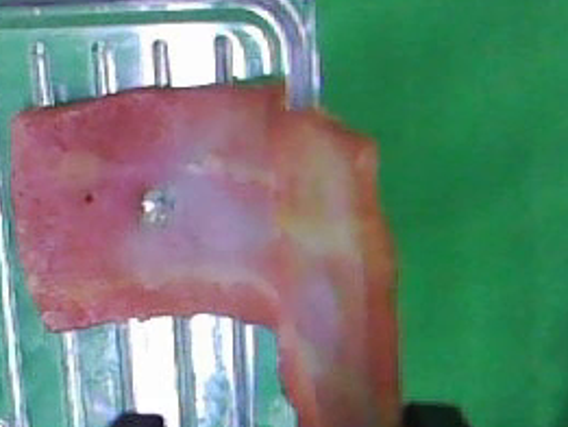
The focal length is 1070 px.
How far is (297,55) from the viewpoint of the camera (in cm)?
19.1

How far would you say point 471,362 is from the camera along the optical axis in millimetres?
202

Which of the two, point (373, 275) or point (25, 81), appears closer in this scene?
point (373, 275)

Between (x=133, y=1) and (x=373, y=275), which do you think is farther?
(x=133, y=1)

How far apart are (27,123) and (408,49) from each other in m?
0.07

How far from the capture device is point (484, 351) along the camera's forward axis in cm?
20.2

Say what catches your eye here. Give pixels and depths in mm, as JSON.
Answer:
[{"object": "bacon strip", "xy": [196, 240], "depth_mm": 196}]

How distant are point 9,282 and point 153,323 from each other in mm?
28

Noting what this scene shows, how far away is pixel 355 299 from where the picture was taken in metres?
0.11

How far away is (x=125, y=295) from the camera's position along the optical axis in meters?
0.20

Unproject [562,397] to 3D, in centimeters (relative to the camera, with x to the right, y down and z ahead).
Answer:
(5.2, 3.5, 20.3)

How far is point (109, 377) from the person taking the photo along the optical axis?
20.7 cm

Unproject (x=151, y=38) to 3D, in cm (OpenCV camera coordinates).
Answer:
(-2.4, -3.1, 19.1)

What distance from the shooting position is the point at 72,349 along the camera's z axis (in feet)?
0.68

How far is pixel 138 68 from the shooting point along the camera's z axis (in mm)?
193
